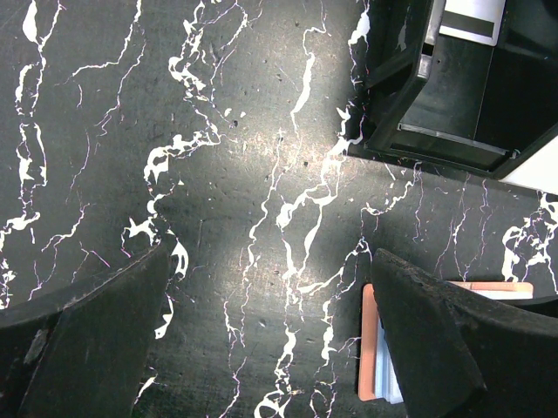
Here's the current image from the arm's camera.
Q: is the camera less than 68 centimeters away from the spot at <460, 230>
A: Yes.
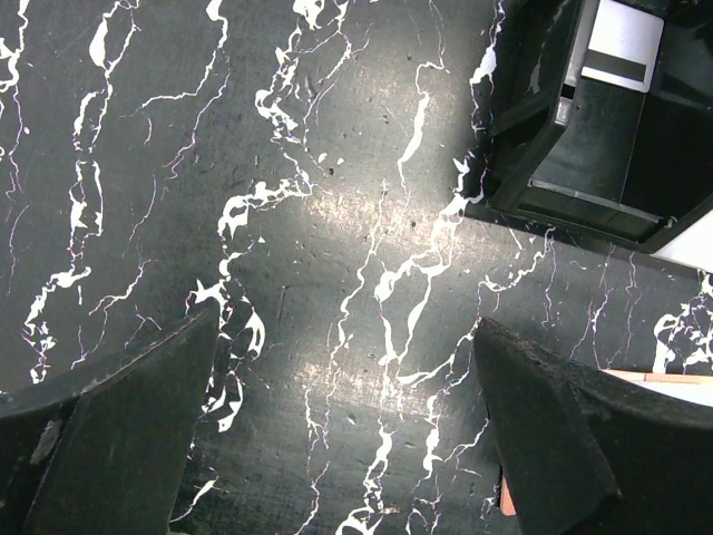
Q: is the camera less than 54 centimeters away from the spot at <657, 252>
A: Yes.
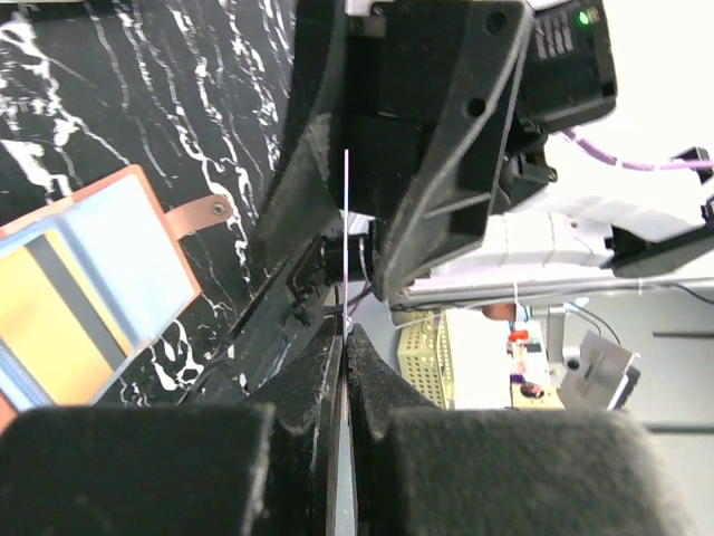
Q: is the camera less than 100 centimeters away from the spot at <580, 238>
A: Yes.
